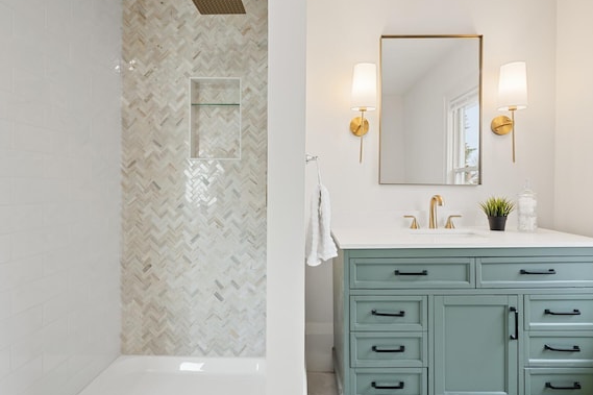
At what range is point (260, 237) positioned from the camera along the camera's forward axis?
2.38 meters

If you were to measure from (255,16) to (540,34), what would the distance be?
182 centimetres

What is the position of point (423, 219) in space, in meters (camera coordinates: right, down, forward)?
(0.83, 0.14, 2.58)

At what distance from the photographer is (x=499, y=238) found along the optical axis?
6.93 ft

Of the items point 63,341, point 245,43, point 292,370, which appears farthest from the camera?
point 245,43

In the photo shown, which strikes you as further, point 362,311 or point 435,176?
point 435,176

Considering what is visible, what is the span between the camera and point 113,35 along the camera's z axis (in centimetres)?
222

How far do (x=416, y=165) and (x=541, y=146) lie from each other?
0.83 m

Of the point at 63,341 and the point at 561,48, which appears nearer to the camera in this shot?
the point at 63,341

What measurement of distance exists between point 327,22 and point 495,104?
1207mm

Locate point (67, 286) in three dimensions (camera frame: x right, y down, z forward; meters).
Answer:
(-1.09, 0.42, 1.87)

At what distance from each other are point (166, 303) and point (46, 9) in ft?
5.39

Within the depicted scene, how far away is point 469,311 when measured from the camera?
6.39 feet

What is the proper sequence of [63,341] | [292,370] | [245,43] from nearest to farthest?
[292,370] → [63,341] → [245,43]

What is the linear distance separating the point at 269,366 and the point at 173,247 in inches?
44.5

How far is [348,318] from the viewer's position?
76.3 inches

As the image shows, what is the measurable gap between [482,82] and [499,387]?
1.77 metres

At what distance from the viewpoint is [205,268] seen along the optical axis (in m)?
2.38

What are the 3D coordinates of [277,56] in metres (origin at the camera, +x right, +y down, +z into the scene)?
(-0.07, -0.51, 1.42)

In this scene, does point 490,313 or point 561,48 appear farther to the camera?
point 561,48

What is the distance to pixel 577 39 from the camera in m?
2.37

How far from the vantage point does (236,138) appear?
2356mm

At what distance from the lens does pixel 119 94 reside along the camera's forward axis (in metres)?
2.30
